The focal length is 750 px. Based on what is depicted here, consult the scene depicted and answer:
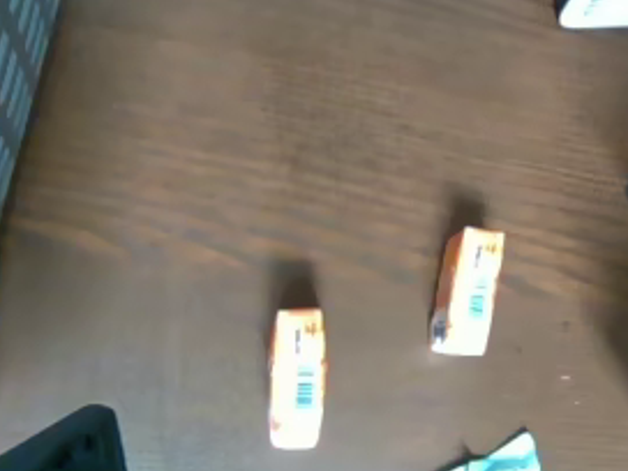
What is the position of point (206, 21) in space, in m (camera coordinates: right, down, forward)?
(-0.070, -0.142, 0.503)

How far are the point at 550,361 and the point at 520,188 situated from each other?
0.120 meters

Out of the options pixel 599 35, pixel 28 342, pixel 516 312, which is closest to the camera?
pixel 28 342

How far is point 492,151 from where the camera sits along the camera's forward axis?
0.512 m

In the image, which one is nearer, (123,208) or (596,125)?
(123,208)

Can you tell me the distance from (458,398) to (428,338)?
4.3 centimetres

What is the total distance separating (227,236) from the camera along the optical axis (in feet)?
1.587

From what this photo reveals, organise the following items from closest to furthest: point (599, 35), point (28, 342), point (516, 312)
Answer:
1. point (28, 342)
2. point (516, 312)
3. point (599, 35)

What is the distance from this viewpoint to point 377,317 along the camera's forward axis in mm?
487

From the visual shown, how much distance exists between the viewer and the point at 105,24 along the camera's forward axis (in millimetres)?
495

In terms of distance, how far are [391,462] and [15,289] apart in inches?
9.75

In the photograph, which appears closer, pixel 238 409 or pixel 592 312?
pixel 238 409

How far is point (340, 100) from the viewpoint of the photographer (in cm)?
50.5

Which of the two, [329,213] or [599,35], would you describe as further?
[599,35]

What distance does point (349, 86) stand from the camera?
508 mm

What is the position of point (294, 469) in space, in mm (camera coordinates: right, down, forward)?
(-10, 141, 468)

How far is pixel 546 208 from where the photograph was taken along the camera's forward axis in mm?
511

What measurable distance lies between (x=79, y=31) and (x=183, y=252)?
0.157m

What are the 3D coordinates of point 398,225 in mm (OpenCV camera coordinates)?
(57, -7, 497)

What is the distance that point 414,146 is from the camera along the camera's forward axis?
0.507m

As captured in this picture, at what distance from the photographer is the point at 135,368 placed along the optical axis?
1.532 feet

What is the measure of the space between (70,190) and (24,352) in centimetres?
9.7

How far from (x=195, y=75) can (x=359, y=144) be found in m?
0.116
